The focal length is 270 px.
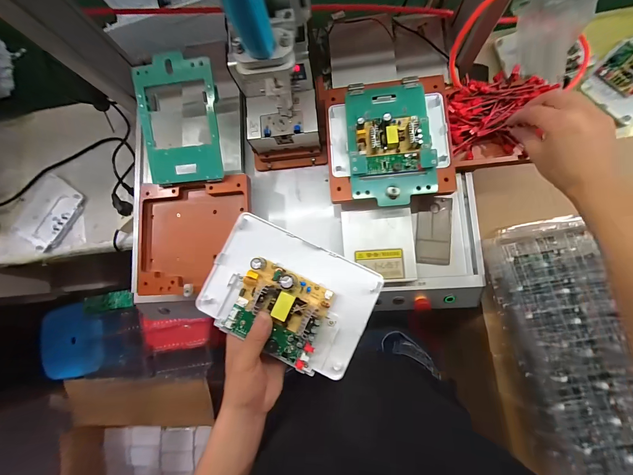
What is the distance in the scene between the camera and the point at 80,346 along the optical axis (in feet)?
3.303

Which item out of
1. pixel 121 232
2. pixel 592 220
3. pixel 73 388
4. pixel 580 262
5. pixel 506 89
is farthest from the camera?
pixel 73 388

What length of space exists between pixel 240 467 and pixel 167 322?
33.86 inches

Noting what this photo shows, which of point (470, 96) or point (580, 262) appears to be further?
point (470, 96)

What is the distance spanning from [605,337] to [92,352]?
1.446m

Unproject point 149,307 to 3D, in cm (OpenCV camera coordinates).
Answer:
(-32.4, 13.6, 53.1)

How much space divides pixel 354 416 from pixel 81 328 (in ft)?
3.546

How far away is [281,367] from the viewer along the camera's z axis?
34.2 centimetres

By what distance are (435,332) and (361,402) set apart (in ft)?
1.749

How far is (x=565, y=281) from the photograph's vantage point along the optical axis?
42.4 centimetres

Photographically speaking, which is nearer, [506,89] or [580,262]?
[580,262]

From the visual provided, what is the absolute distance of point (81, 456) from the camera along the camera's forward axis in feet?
3.862

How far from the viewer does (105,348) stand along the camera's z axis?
1051mm

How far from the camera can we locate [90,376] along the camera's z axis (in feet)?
3.513

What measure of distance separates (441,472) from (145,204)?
0.647m

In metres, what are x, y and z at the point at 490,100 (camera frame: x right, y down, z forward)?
(0.291, -0.229, 0.456)

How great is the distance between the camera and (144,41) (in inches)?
21.95

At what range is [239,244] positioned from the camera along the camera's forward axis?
33.3cm

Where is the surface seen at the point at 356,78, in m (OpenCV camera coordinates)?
(0.076, -0.299, 0.513)

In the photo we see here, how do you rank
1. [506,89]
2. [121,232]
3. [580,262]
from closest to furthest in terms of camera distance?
[580,262] < [506,89] < [121,232]

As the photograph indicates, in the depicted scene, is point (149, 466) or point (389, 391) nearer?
point (389, 391)

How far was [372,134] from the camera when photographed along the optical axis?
16.74 inches

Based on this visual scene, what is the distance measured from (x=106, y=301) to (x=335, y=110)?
41.43 inches
